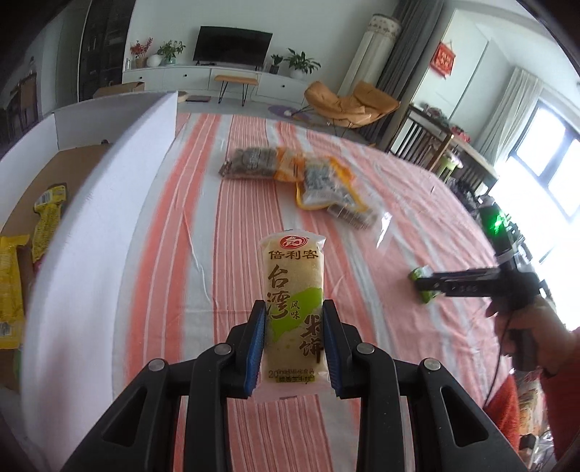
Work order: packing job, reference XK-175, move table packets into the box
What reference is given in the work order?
The work order reference is XK-175.
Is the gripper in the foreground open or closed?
Closed on a packet
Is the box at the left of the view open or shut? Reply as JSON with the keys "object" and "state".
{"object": "box", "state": "open"}
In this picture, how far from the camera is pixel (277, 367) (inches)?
4.0 inches.
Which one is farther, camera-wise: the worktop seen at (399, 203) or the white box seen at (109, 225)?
The worktop.
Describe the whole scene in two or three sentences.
A long table with a striped cloth stands in a bright living room, with several packets lying on it and a white-sided box on the left. A black gripper in the foreground has a packet between its fingers, while a hand on the right holds another black gripping device. A television, plants and a tan chair are in the background.
